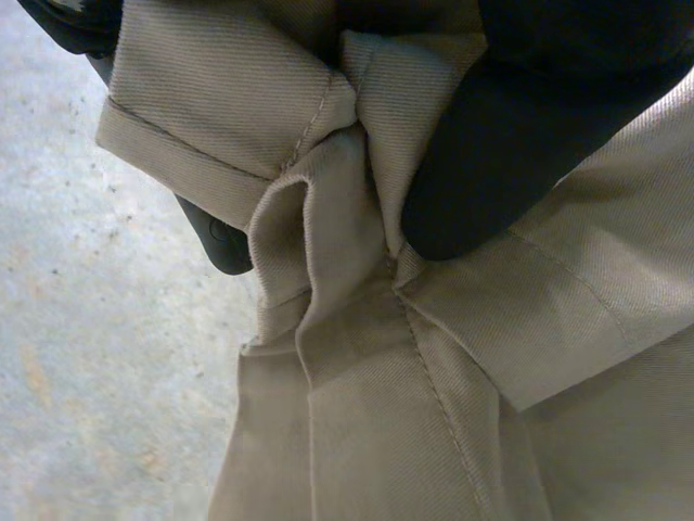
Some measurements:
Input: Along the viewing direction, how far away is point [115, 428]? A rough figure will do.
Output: I'd say 64 cm.
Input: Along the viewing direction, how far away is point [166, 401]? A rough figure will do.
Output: I'd say 67 cm.
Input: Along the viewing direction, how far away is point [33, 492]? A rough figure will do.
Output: I'd say 59 cm.
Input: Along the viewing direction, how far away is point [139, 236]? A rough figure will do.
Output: I'd say 73 cm.
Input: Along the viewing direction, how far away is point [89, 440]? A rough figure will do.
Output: I'd say 63 cm.
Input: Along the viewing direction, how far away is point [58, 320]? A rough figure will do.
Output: I'd say 66 cm.
